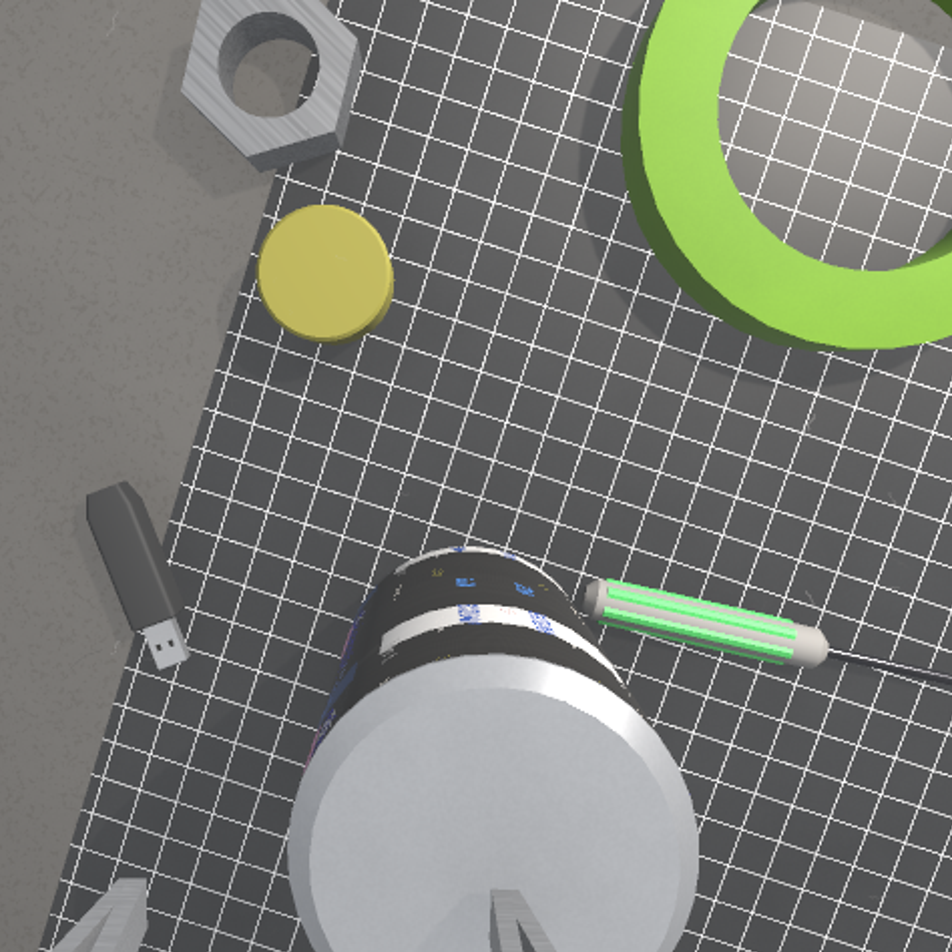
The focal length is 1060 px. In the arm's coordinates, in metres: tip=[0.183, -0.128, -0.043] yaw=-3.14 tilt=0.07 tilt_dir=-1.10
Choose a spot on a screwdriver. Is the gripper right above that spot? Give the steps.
Screwdriver: at (748, 633)
Where the gripper would land: (322, 888)
Error right in the image ≈ 0.098 m
Error up in the image ≈ 0.019 m
Image right, in the arm's axes = (cos(yaw), sin(yaw)) = (cos(-3.14), sin(-3.14)) = (-1.000, -0.002)
Image up, in the arm's axes = (-sin(yaw), cos(yaw)) = (0.002, -1.000)
Move = error right × image right + error up × image up = 0.098 × (-1.000, -0.002) + 0.019 × (0.002, -1.000) = (-0.098, -0.019) m
Goal = tip + move = (0.183, -0.128) + (-0.098, -0.019) = (0.085, -0.147) m
Length of the move = √((-0.098)² + (-0.019)²) = 0.100 m
Lined up (within 0.02 m)? 0.100 ≥ 0.02, so no
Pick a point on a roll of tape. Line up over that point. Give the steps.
Roll of tape: at (782, 280)
Where the gripper would land: (322, 888)
Error right in the image ≈ 0.097 m
Error up in the image ≈ 0.107 m
Image right, in the arm's axes = (cos(yaw), sin(yaw)) = (cos(-3.14), sin(-3.14)) = (-1.000, -0.002)
Image up, in the arm's axes = (-sin(yaw), cos(yaw)) = (0.002, -1.000)
Move = error right × image right + error up × image up = 0.097 × (-1.000, -0.002) + 0.107 × (0.002, -1.000) = (-0.097, -0.107) m
Goal = tip + move = (0.183, -0.128) + (-0.097, -0.107) = (0.086, -0.235) m
Length of the move = √((-0.097)² + (-0.107)²) = 0.144 m
Lined up before moving (within 0.02 m)? 0.144 ≥ 0.02, so no
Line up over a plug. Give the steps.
Plug: at (137, 569)
Where the gripper would land: (322, 888)
Error right in the image ≈ -0.060 m
Error up in the image ≈ 0.030 m
Image right, in the arm's axes = (cos(yaw), sin(yaw)) = (cos(-3.14), sin(-3.14)) = (-1.000, -0.002)
Image up, in the arm's axes = (-sin(yaw), cos(yaw)) = (0.002, -1.000)
Move = error right × image right + error up × image up = -0.060 × (-1.000, -0.002) + 0.030 × (0.002, -1.000) = (0.060, -0.030) m
Goal = tip + move = (0.183, -0.128) + (0.060, -0.030) = (0.243, -0.158) m
Length of the move = √(0.060² + (-0.030)²) = 0.067 m
Lined up before moving (within 0.02 m)? 0.067 ≥ 0.02, so no
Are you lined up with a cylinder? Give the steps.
Cylinder: at (326, 274)
Where the gripper would land: (322, 888)
Error right in the image ≈ -0.011 m
Error up in the image ≈ 0.106 m
Image right, in the arm's axes = (cos(yaw), sin(yaw)) = (cos(-3.14), sin(-3.14)) = (-1.000, -0.002)
Image up, in the arm's axes = (-sin(yaw), cos(yaw)) = (0.002, -1.000)
Move = error right × image right + error up × image up = -0.011 × (-1.000, -0.002) + 0.106 × (0.002, -1.000) = (0.011, -0.106) m
Goal = tip + move = (0.183, -0.128) + (0.011, -0.106) = (0.194, -0.234) m
Length of the move = √(0.011² + (-0.106)²) = 0.107 m
Lined up (within 0.02 m)? 0.107 ≥ 0.02, so no
